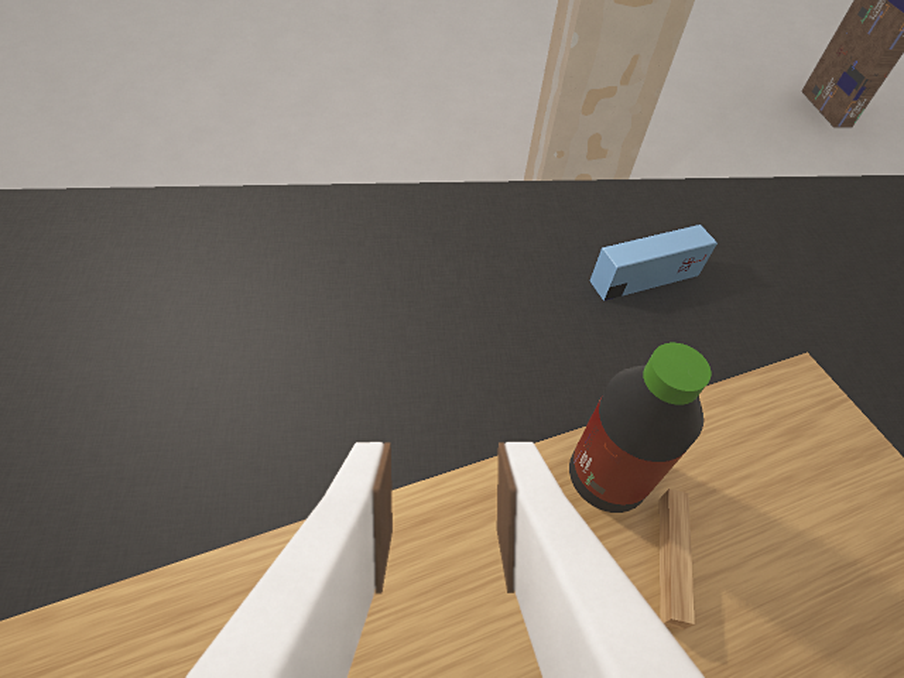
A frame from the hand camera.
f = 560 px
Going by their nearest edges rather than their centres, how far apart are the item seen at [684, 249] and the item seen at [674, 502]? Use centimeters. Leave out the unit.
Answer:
17.8
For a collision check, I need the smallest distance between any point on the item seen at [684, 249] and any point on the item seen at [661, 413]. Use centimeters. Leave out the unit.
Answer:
13.4
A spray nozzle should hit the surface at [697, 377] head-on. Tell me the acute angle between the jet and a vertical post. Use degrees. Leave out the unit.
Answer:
0
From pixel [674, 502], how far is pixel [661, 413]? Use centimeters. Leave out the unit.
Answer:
10.2
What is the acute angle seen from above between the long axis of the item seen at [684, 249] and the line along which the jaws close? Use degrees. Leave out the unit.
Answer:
20
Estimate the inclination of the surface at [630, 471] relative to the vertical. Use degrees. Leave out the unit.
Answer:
0
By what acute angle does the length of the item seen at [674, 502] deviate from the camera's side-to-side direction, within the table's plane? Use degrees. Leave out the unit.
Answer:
78
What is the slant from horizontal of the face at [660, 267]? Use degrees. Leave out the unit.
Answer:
90
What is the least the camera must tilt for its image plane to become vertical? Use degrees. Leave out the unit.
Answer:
53
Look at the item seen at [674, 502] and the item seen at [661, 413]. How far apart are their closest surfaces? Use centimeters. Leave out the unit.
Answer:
0.8
